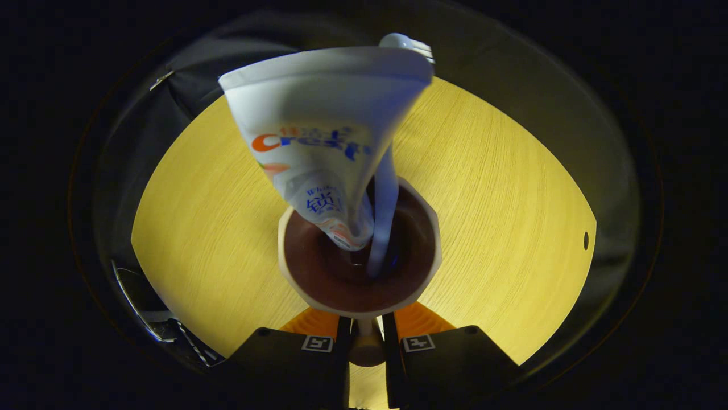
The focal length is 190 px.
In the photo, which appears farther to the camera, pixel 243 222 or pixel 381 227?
pixel 243 222

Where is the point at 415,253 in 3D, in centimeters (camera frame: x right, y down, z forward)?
(2.7, 2.6, 9.0)

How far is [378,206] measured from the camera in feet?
0.290

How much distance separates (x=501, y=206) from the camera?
189mm

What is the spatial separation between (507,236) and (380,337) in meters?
0.206

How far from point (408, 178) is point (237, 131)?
27.5 cm

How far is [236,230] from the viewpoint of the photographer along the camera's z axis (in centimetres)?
18.1

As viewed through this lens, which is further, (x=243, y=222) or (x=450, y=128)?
(x=450, y=128)

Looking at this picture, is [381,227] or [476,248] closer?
[381,227]

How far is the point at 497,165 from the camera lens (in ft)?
0.664

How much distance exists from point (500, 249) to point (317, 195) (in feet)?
0.750

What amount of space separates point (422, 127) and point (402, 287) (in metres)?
0.222

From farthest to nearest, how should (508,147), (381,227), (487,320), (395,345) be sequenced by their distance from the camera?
(508,147)
(487,320)
(381,227)
(395,345)

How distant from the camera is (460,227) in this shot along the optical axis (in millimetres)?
183

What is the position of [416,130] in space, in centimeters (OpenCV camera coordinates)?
(6.8, -11.8, 21.2)

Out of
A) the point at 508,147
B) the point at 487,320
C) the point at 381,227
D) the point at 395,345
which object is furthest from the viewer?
the point at 508,147

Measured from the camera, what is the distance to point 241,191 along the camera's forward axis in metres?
0.192

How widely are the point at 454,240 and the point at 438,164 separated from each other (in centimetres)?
10.3

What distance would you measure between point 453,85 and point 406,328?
1.369 feet

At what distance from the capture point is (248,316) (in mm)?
154

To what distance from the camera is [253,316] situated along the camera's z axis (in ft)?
0.507

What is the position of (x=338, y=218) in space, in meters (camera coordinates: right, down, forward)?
(-0.011, 0.004, 0.076)

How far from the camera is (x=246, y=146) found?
8.16 inches
